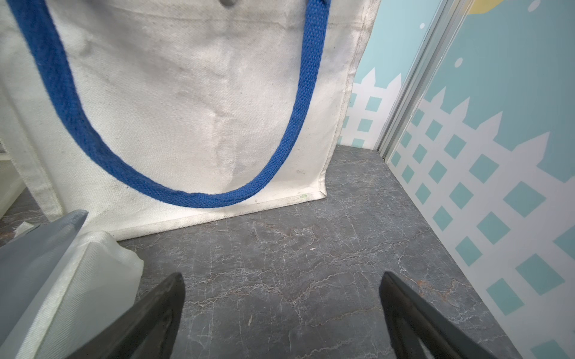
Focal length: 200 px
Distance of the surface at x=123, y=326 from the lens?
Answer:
6.5 centimeters or so.
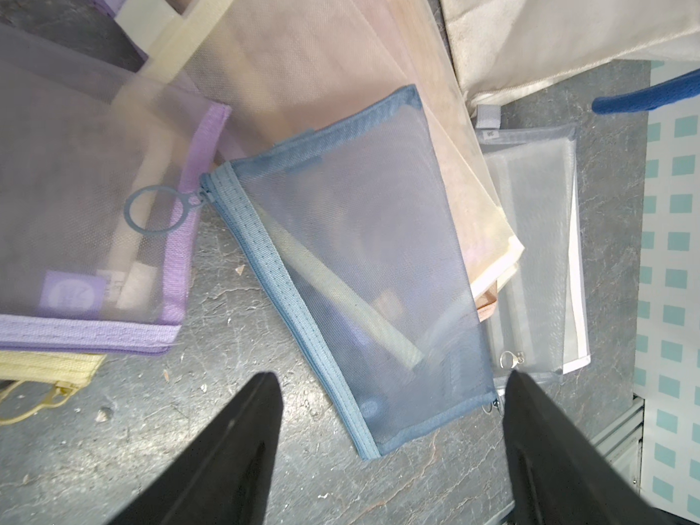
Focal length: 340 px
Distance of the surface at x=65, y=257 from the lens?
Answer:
17.5 centimeters or so.
